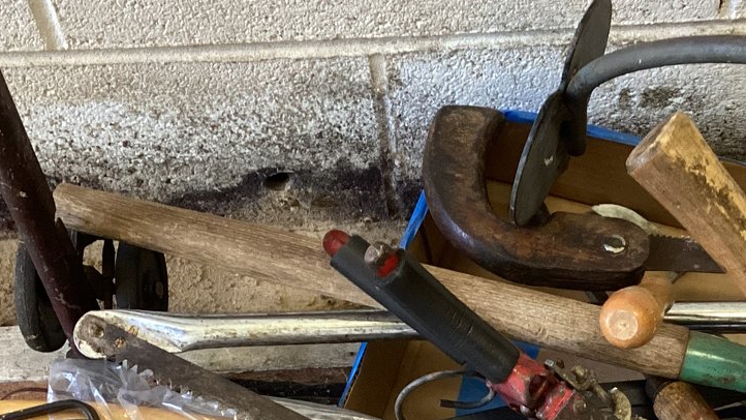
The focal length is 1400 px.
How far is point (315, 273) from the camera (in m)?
0.830
